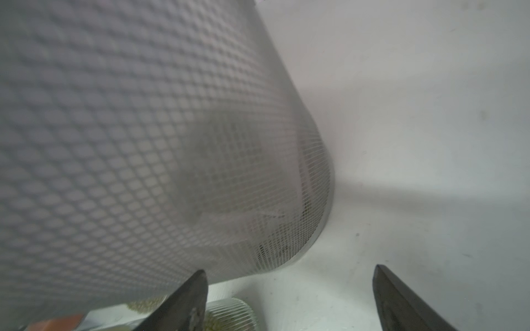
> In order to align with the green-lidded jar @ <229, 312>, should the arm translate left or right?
Left.
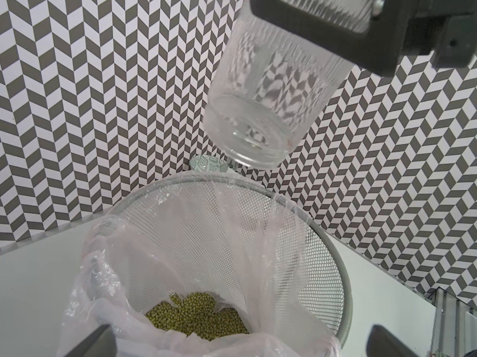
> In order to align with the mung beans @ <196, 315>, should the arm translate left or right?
Left.
